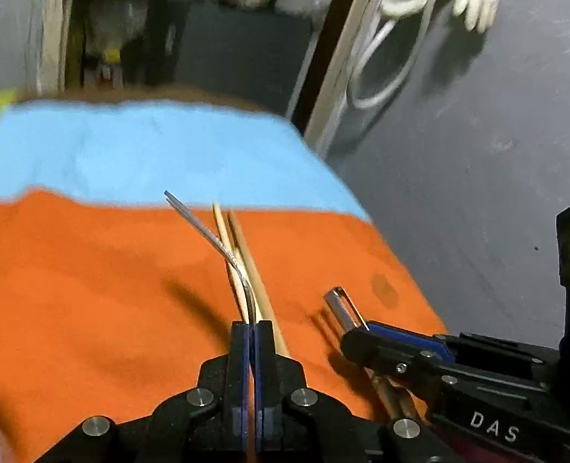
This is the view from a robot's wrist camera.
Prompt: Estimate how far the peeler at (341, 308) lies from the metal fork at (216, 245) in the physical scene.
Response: In the real scene, the metal fork at (216, 245) and the peeler at (341, 308) are separated by 7.7 cm, point to point.

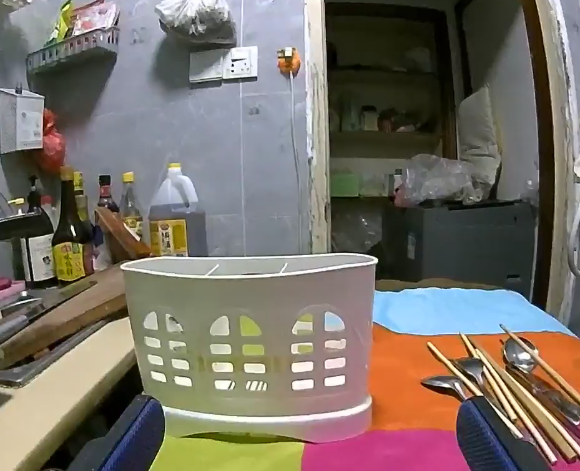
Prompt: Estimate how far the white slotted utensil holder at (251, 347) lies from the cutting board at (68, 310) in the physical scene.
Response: In the real scene, the cutting board at (68, 310) and the white slotted utensil holder at (251, 347) are separated by 40.5 cm, point to point.

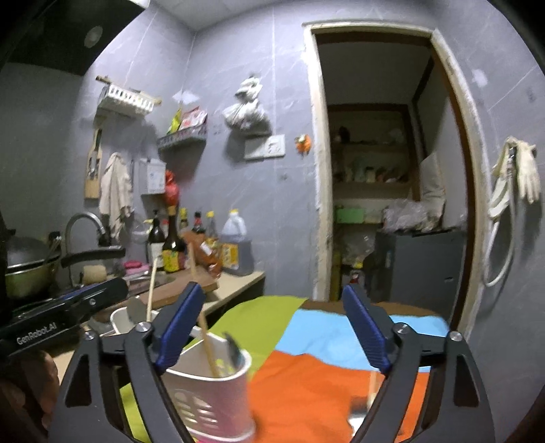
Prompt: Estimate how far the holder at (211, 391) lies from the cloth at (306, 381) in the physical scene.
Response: In the real scene, the cloth at (306, 381) and the holder at (211, 391) are separated by 18.0 cm, point to point.

